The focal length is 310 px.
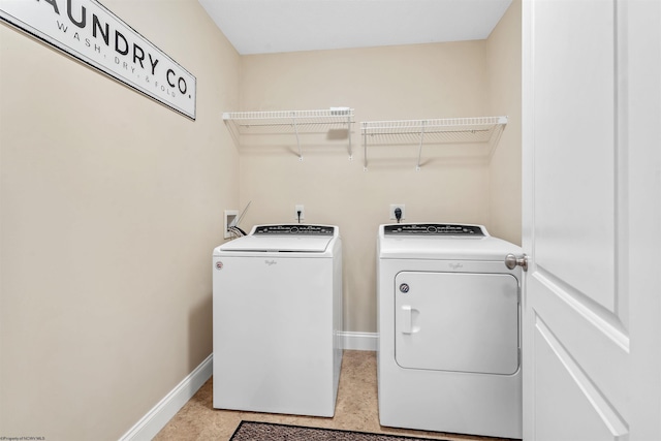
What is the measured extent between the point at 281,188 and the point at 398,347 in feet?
4.93

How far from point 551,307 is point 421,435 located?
3.62 feet

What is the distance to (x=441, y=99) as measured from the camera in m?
2.32

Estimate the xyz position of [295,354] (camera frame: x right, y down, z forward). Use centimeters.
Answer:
(-18, 71, 162)

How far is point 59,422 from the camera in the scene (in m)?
1.05

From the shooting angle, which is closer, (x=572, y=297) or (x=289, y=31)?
(x=572, y=297)

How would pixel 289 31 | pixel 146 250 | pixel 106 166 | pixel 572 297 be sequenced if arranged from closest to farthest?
pixel 572 297 → pixel 106 166 → pixel 146 250 → pixel 289 31

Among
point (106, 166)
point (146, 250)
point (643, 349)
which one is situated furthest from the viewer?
point (146, 250)

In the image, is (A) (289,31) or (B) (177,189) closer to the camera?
(B) (177,189)

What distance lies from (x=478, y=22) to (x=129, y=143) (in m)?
2.27

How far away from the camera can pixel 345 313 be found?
246cm

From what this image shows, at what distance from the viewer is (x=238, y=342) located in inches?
65.2

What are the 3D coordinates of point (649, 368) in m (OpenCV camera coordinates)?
(0.46, 0.21, 0.44)

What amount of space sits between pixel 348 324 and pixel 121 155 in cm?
192

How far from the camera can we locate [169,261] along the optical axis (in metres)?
1.63

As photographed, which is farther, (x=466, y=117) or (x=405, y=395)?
(x=466, y=117)

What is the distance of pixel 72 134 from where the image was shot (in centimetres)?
109

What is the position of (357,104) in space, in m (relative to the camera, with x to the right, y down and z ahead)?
(0.22, -0.91, 2.40)

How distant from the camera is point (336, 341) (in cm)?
181

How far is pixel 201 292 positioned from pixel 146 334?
0.50 m

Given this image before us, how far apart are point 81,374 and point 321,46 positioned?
245 cm

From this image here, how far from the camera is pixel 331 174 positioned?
7.97ft

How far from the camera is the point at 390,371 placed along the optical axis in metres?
1.53
